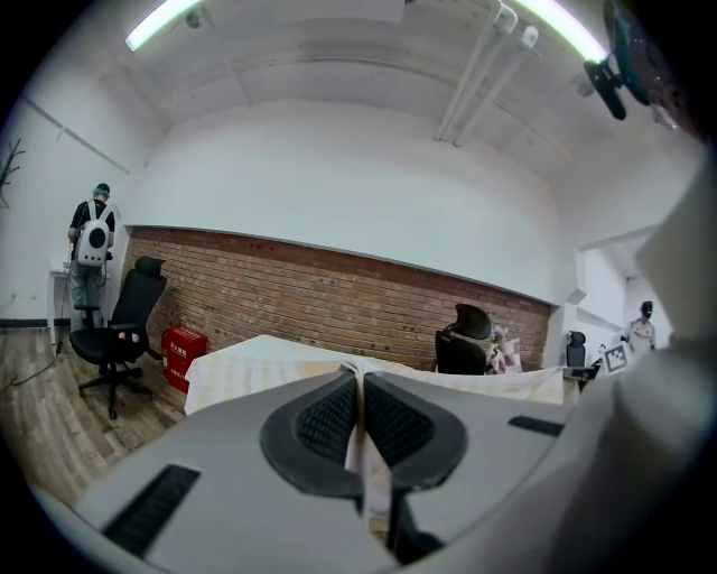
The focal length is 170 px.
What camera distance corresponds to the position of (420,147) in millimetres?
1268

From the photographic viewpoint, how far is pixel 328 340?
1244mm

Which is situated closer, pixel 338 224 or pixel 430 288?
pixel 338 224

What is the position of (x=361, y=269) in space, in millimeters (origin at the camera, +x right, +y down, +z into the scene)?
(27, -130, 1299)

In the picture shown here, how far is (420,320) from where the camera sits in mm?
1292

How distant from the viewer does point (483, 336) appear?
0.75 m

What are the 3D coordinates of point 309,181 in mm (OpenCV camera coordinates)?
(-376, -828, 1180)

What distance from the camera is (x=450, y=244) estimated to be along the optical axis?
3.962 feet

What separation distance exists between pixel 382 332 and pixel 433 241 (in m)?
0.79

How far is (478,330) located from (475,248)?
77.0 centimetres

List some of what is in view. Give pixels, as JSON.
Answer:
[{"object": "person", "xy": [93, 241]}, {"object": "tablecloth", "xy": [361, 420]}]

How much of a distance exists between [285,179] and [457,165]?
1570mm

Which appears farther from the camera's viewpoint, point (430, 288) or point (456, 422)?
point (430, 288)

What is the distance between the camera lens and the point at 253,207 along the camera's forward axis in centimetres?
114.8

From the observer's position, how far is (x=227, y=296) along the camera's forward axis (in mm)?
1228

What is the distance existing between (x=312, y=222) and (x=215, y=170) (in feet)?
4.01

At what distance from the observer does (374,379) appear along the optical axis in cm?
9.5
